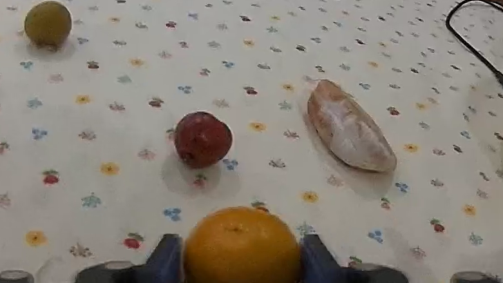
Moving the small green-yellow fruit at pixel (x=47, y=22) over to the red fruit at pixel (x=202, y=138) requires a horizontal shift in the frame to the right.
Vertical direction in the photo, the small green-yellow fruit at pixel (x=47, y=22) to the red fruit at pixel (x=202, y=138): down.
